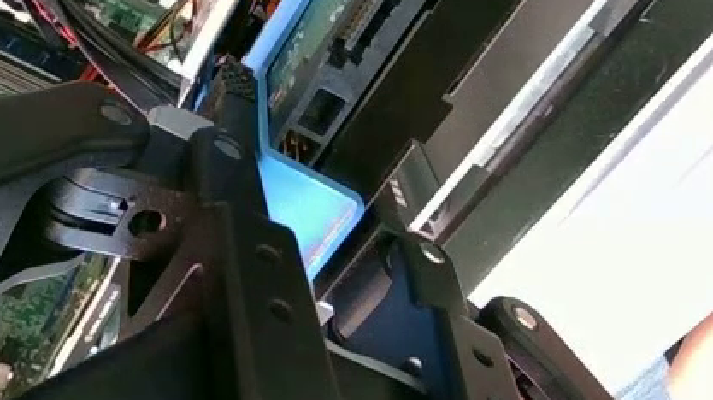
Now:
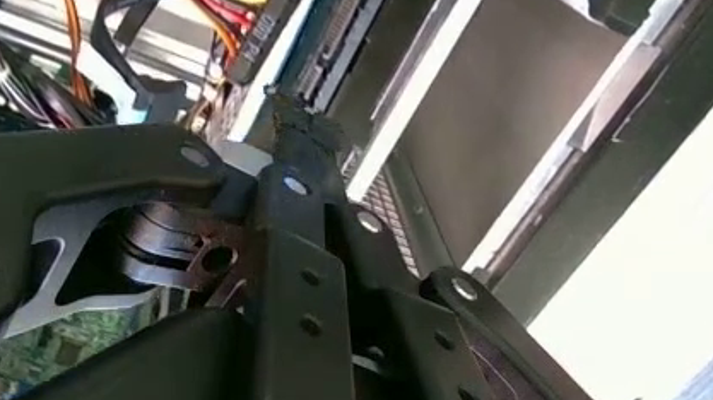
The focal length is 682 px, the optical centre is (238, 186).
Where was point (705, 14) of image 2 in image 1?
out of view
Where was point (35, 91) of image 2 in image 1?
out of view
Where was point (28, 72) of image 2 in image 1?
out of view
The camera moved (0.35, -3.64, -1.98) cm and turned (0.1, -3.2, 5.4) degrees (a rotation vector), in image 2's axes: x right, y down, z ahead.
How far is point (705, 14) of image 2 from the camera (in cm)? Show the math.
Same point in image 1: out of view, so can't triangulate
Depth by eye ~ 15.8 cm
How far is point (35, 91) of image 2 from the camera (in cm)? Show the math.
Same point in image 1: out of view, so can't triangulate
Depth by eye ~ 27.7 cm
